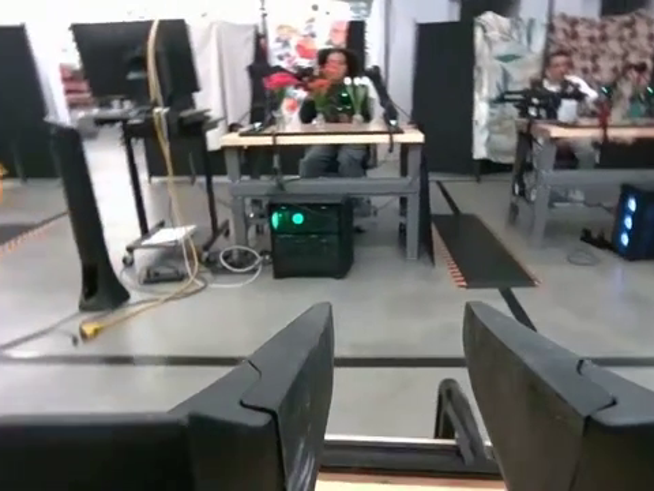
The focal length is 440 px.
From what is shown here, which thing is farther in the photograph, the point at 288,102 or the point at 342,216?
the point at 288,102

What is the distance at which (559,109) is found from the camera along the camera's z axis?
3073mm

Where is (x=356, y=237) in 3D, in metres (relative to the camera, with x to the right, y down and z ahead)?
(0.238, -0.058, 3.422)

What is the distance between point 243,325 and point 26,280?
1.686 meters

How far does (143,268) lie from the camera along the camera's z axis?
9.654ft

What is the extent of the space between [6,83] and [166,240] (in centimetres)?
328.6

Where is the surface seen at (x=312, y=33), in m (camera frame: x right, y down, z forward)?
(-0.127, -2.033, 4.224)

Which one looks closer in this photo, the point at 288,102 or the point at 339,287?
the point at 339,287

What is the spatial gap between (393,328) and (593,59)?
3800 millimetres

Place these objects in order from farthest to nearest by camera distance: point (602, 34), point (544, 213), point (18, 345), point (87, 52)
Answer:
point (602, 34) > point (544, 213) > point (87, 52) > point (18, 345)

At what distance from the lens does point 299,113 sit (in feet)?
9.672

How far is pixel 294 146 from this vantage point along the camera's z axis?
2.681m

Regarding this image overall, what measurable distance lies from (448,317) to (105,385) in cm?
163.5

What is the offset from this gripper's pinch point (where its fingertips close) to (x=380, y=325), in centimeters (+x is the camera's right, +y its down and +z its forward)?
(26.3, 39.0, 213.0)

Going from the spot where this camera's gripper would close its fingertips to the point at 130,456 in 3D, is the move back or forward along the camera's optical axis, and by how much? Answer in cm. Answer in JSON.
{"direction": "back", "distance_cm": 7.3}

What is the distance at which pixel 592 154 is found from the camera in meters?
2.878

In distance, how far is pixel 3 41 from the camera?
4.588 meters

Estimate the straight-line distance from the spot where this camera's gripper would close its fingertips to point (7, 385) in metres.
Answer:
2.400

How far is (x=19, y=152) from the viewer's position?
5.014 metres

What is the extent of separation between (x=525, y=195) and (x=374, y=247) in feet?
4.406

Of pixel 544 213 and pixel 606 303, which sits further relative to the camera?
pixel 544 213

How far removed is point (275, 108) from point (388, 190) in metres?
0.946

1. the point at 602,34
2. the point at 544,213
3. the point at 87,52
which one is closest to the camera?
the point at 87,52

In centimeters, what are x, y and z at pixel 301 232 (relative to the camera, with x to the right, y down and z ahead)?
(-14.6, -7.9, 272.9)

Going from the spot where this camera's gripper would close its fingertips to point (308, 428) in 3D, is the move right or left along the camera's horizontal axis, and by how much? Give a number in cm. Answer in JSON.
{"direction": "left", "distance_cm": 2.2}

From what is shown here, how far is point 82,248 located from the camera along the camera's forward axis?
2.422 m

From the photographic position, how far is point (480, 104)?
477.4cm
